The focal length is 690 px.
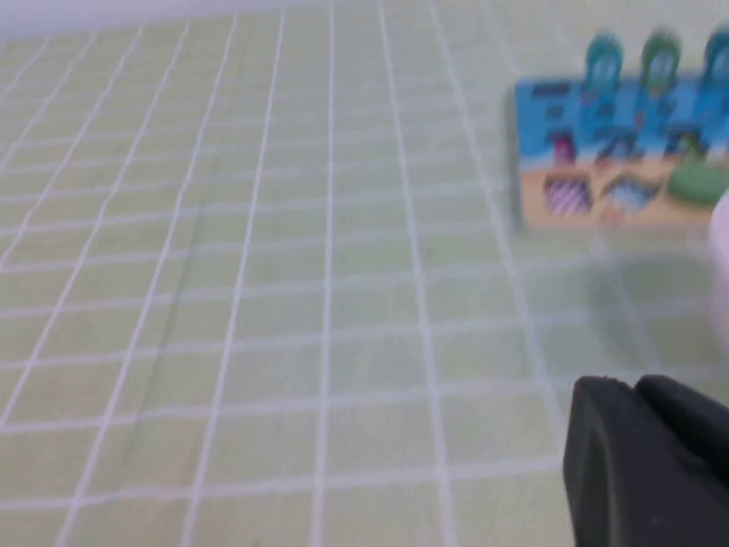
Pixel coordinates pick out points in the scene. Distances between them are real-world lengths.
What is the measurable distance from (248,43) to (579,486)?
25.00 inches

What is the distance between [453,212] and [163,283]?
0.170 metres

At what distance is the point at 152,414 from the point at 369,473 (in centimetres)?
10.4

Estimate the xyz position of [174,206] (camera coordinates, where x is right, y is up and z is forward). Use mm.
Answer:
(-122, 47, 444)

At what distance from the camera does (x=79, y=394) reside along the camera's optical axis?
32.5cm

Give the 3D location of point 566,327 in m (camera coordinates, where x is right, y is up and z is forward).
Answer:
(0.094, -0.022, 0.326)

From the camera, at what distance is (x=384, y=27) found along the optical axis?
0.670m

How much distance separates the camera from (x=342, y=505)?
269 mm

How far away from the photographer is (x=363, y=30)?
67.4 cm

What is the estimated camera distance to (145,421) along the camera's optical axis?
309 mm

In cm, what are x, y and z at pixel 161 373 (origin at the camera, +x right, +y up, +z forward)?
(-9.7, -4.4, 32.8)

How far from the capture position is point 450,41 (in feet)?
2.033

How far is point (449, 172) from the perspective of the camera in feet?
1.452

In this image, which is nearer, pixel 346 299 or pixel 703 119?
pixel 346 299

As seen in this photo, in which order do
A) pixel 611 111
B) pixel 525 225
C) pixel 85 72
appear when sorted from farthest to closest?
pixel 85 72 > pixel 611 111 > pixel 525 225

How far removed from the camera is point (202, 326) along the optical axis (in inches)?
13.81

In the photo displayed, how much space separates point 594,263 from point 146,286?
23.9 centimetres

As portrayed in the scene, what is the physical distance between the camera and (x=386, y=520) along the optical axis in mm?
263

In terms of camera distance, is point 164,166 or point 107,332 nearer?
point 107,332

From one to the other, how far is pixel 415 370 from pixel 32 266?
244mm

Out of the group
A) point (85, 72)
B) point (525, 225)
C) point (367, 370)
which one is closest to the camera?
point (367, 370)

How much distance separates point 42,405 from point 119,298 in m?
0.074

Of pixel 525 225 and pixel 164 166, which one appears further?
pixel 164 166
